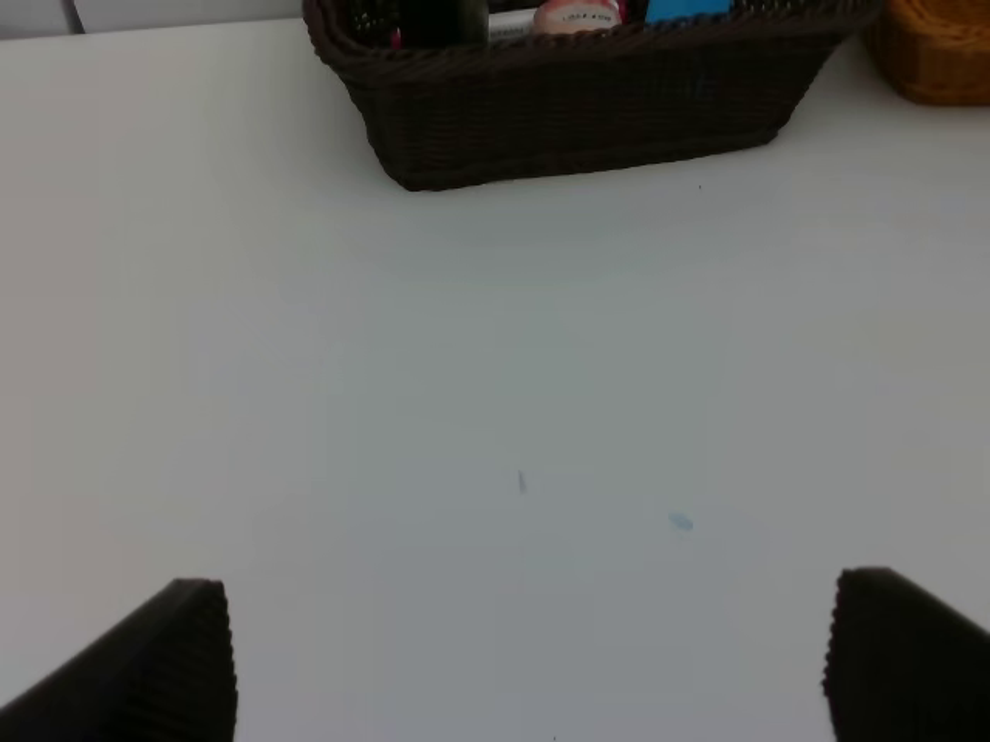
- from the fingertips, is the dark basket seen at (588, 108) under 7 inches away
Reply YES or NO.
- NO
